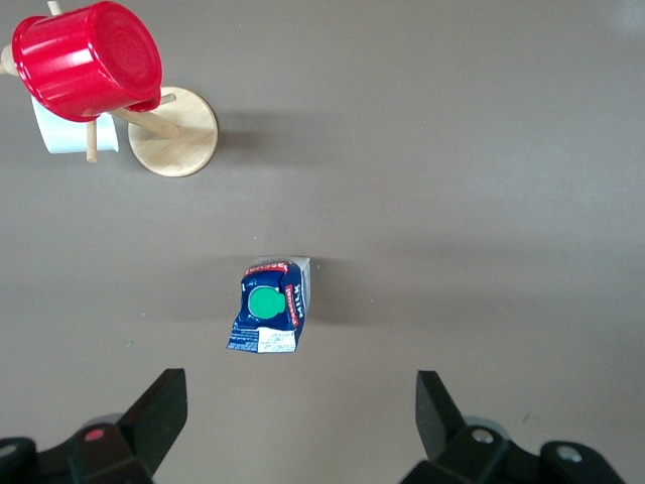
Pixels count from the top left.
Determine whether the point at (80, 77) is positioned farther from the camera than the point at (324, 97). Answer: no
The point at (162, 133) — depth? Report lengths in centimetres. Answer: 51.5
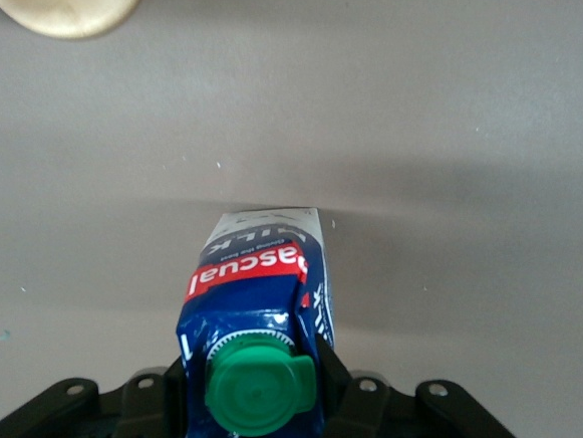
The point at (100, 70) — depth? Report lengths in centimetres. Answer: 29.1
